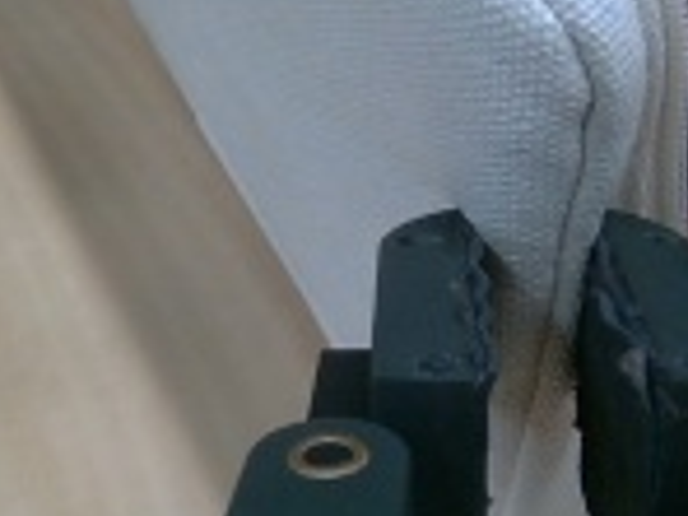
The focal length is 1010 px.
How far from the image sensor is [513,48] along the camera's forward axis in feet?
0.275

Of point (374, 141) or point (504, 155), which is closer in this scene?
point (504, 155)

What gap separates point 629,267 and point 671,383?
17 mm

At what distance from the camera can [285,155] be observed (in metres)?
0.167

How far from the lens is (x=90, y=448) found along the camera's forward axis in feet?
0.567

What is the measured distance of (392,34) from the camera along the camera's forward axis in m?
0.096

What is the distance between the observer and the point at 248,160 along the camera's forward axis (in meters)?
0.189

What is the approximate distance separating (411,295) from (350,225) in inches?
2.40

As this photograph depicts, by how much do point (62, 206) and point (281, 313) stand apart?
5.3 cm

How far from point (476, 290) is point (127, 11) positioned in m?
0.176

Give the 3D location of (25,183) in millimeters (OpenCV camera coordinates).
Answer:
(-64, -15, 211)

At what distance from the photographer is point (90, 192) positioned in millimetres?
208

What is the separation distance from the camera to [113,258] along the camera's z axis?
0.646 feet

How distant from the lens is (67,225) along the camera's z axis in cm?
20.3

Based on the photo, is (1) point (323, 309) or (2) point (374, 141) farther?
(1) point (323, 309)

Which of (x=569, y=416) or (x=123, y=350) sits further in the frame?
(x=123, y=350)

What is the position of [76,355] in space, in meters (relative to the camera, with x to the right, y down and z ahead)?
(-0.047, 0.017, 0.185)

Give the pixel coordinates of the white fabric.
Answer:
(388, 2)
